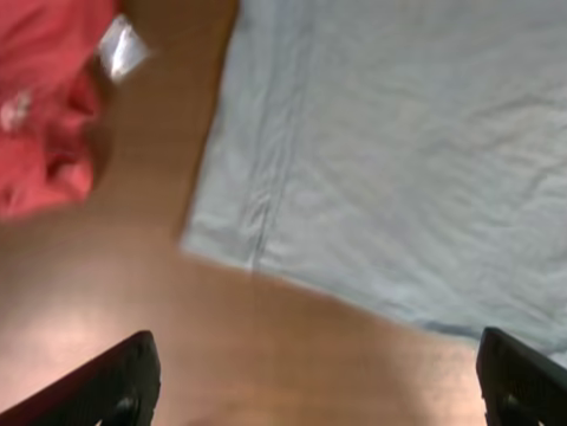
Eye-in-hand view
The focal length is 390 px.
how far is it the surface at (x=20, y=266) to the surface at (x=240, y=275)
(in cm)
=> Roughly 21.2 centimeters in a straight line.
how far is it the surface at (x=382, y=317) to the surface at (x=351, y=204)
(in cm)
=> Roughly 12.5 centimeters in a straight line.
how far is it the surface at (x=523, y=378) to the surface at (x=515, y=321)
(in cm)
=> Roughly 37.6 centimeters in a straight line.
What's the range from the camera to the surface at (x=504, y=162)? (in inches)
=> The camera is 13.5 inches from the surface at (x=504, y=162).
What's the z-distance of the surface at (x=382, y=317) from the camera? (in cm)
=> Around 38.7 centimeters.
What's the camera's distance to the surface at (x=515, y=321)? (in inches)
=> Looks like 15.0 inches.
